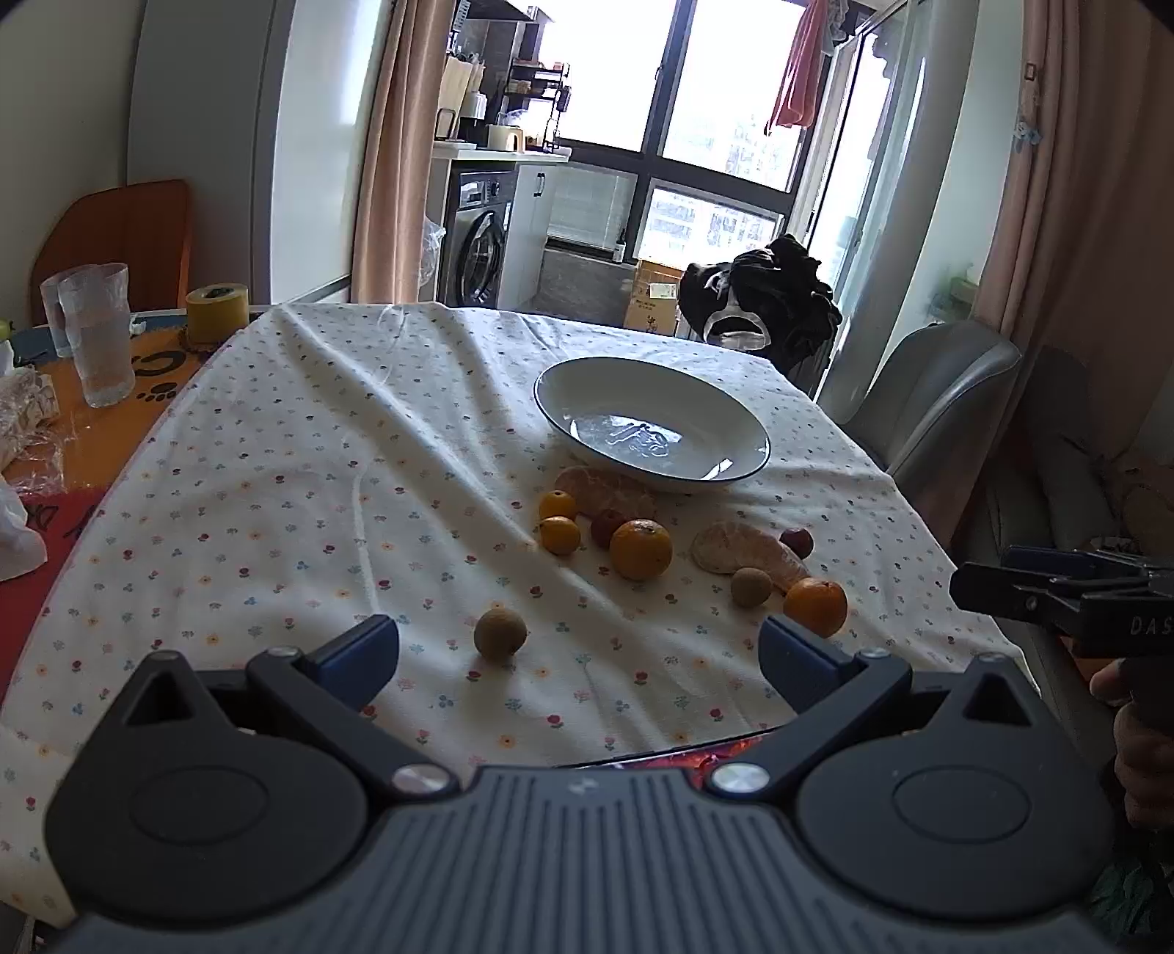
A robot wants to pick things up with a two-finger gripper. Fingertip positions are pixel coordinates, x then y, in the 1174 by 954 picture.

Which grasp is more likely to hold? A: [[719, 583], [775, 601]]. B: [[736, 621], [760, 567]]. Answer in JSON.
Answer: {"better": "A", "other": "blocked"}

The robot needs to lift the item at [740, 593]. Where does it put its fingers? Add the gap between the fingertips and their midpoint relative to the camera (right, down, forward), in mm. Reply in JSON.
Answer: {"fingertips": [[723, 575], [773, 611]], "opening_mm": 42, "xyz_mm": [111, 69, 347]}

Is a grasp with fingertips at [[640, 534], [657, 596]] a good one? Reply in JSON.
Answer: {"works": true}

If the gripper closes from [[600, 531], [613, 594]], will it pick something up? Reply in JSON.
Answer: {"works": false, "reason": "slips"}

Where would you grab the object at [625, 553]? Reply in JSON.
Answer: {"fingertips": [[583, 558], [688, 568]]}

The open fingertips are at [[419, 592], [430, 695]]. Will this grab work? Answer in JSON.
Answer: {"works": false, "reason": "misses"}

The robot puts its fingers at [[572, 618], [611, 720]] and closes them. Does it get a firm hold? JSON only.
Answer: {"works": false, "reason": "misses"}

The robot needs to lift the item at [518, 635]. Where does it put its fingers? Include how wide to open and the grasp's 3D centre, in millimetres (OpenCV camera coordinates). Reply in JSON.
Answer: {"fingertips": [[459, 615], [543, 668]], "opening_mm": 55, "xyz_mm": [-43, 80, 279]}

